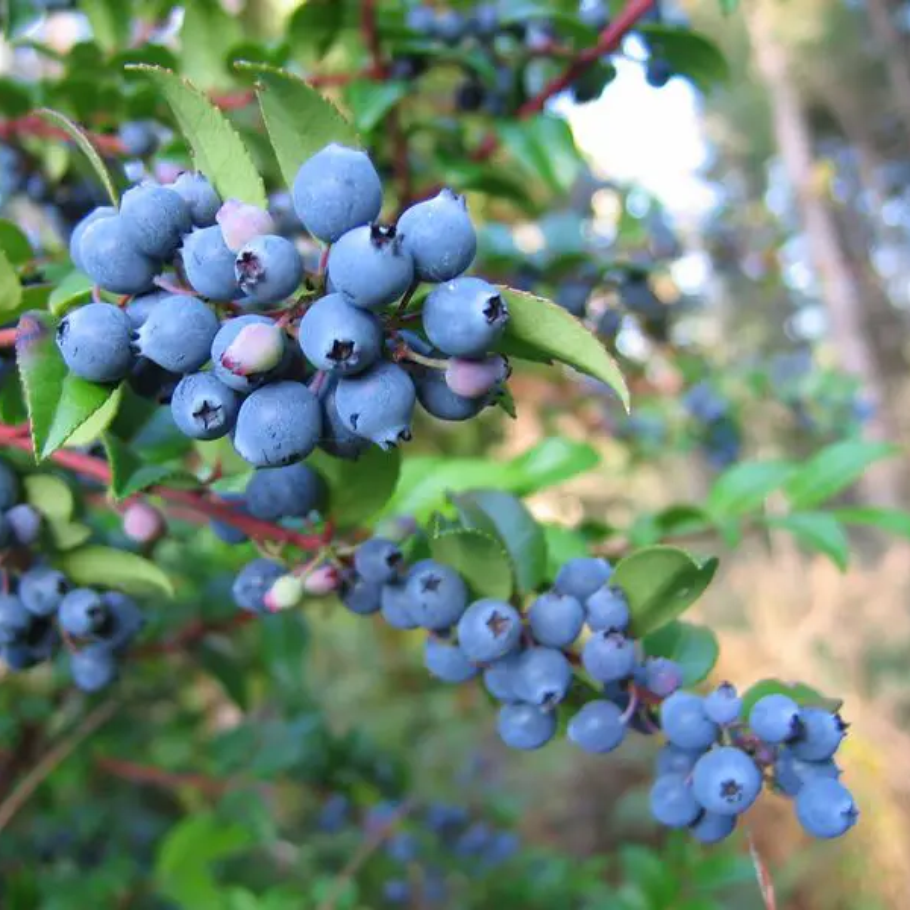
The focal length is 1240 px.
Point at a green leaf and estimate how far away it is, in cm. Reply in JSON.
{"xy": [53, 387], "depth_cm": 12.7}
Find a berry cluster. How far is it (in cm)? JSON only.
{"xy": [284, 329], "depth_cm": 11.9}
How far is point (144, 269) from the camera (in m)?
0.123
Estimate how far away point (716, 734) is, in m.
0.141
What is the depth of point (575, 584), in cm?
14.8
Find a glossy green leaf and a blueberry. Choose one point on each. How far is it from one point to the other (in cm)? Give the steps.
Glossy green leaf: pixel (210, 138), depth ≈ 12.8 cm
Blueberry: pixel (337, 191), depth ≈ 11.3 cm
Gap in the image plane ≈ 1.6 cm
Depth gap = 12.8 - 11.3 = 1.5 cm
Total distance = √(gap in the image plane² + depth gap²) = √(1.6² + 1.5²) = 2.2 cm
